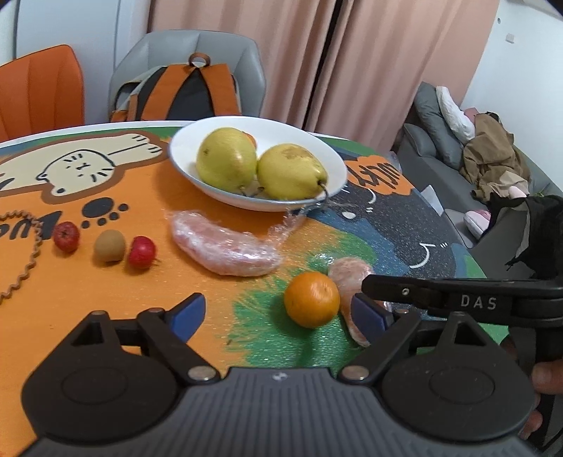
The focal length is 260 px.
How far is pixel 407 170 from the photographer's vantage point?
176.5 centimetres

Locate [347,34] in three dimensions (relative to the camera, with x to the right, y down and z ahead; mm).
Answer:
(406, -1168, 1165)

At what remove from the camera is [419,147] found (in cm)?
166.2

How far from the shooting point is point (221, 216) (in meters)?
0.25

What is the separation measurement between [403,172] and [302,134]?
1759 mm

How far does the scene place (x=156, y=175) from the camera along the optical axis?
27.7 cm

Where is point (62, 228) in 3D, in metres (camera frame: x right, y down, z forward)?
(-0.181, -0.005, 0.164)

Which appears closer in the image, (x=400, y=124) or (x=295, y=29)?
(x=295, y=29)

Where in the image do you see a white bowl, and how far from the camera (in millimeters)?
(330, 154), 325 millimeters

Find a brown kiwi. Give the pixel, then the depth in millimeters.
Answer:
[109,245], 173 millimeters

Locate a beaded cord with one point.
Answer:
(28,253)

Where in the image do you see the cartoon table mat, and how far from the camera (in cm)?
[105,182], 24.9 cm

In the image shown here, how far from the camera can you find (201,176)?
24.2cm

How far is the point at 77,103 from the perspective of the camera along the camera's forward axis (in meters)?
0.61

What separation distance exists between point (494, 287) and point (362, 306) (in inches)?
2.74

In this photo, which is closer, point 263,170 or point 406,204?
point 263,170

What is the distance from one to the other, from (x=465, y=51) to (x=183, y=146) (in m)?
2.44

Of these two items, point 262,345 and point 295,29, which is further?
point 295,29

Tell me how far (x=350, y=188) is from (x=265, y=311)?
0.753 ft

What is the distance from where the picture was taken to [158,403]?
4.5 cm

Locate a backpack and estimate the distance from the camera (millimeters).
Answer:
(183, 91), 570 millimeters

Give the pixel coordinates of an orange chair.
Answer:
(38,88)

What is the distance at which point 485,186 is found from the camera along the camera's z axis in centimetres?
135.4
